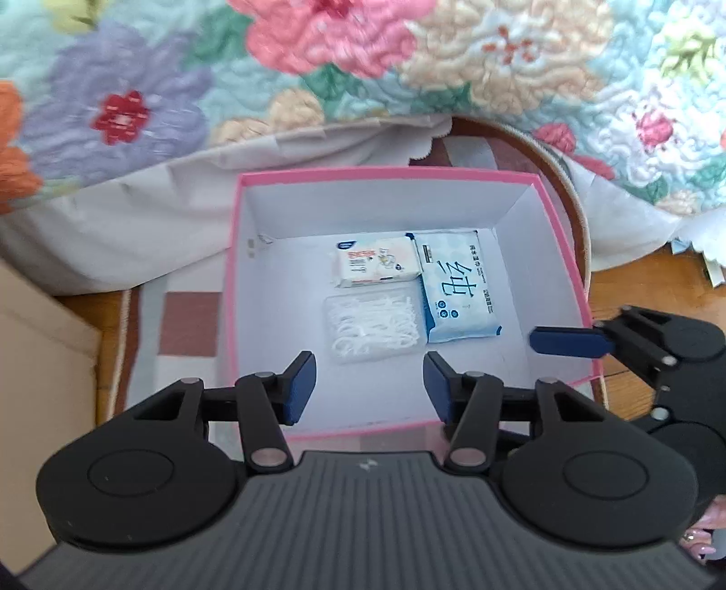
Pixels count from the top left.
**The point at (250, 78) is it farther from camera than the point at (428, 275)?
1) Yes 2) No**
2

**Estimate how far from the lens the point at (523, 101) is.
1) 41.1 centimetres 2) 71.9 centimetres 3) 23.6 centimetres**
3

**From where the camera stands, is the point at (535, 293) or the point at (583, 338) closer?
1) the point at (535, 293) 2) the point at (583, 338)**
2

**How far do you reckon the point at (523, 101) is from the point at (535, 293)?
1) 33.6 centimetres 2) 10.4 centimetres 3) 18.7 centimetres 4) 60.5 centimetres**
3

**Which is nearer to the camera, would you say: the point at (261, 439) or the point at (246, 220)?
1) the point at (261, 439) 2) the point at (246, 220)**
1

